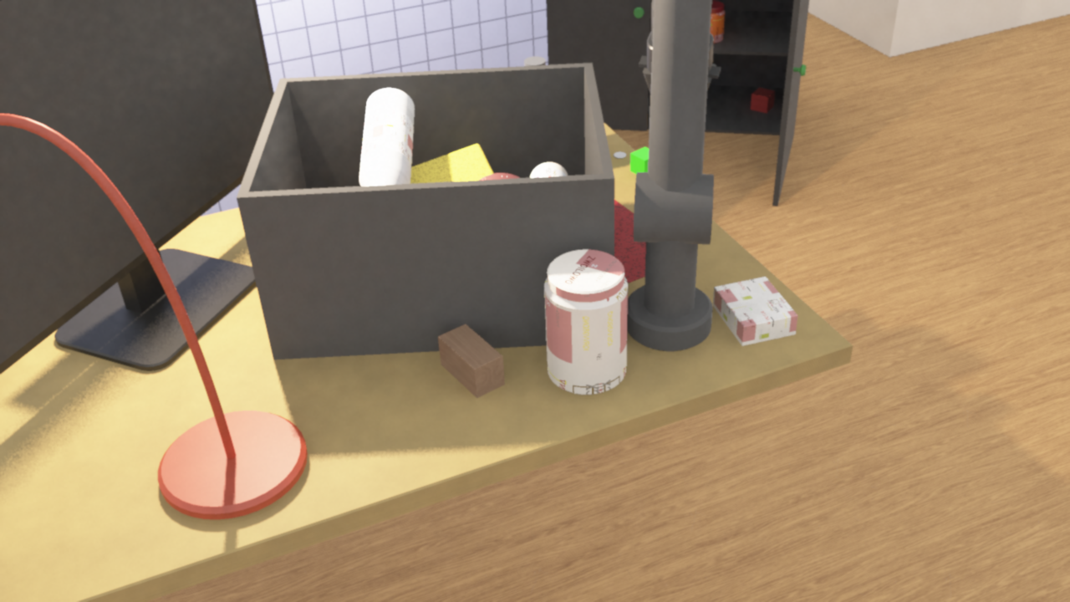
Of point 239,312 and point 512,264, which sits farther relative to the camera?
point 239,312

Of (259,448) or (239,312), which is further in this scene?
(239,312)

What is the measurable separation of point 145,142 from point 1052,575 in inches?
60.78

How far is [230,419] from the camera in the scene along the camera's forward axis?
1.167 metres

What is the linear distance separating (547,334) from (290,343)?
30.6cm

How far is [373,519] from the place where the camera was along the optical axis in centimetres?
109.5

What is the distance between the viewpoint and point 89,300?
4.079ft

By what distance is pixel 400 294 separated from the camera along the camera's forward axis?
4.029ft

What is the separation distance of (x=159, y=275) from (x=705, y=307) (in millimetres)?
611

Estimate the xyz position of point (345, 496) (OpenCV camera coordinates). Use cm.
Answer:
(-19.0, 19.6, 109.4)

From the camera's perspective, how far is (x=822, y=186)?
2.833 meters

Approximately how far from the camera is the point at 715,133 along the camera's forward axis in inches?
121.78

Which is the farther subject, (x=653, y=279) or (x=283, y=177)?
(x=283, y=177)

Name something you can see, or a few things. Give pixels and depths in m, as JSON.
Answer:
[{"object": "block", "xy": [471, 360], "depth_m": 1.194}, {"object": "bottle", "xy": [387, 139], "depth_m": 1.292}]

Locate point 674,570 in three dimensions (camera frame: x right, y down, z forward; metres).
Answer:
(0.234, 0.453, 1.827)

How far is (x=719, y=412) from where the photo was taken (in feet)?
7.024

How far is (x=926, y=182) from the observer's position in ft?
9.278

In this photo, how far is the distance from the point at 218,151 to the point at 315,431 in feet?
1.435
